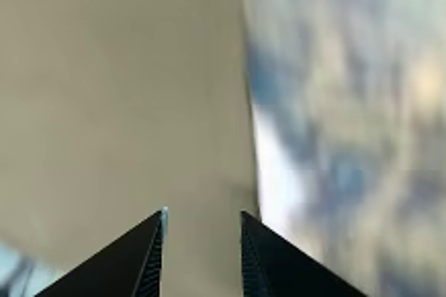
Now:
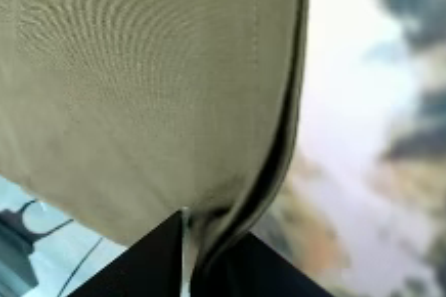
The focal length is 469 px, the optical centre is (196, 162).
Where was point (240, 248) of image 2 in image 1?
on the gripper
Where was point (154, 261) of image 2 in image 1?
on the gripper
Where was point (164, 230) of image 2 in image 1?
on the gripper
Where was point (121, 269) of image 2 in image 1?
on the gripper
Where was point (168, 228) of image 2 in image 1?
on the gripper
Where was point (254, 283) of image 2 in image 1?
on the gripper
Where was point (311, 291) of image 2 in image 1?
on the gripper
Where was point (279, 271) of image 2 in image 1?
on the gripper
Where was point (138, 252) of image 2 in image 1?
on the gripper
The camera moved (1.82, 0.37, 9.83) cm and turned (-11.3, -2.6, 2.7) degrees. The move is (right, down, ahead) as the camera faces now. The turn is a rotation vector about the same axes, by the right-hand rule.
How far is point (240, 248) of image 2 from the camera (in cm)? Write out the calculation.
Same point in image 1: it moves with the camera, so can't triangulate
Depth ≈ 13.4 cm
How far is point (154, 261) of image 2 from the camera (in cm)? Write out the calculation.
Same point in image 1: it moves with the camera, so can't triangulate
Depth ≈ 12.3 cm
